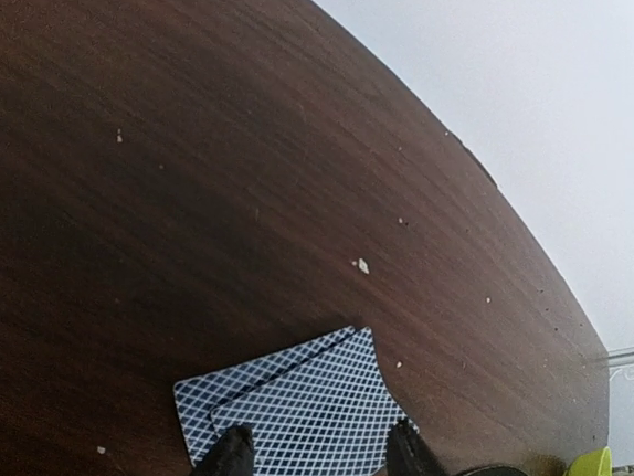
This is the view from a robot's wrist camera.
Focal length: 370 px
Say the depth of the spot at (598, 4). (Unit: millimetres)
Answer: 184 mm
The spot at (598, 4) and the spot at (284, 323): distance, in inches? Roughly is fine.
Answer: 12 in
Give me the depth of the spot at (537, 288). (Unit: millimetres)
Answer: 350 mm
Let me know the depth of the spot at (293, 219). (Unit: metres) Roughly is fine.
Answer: 0.17 m
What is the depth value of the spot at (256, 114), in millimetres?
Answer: 172 mm
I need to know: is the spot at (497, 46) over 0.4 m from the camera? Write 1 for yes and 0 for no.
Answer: 0
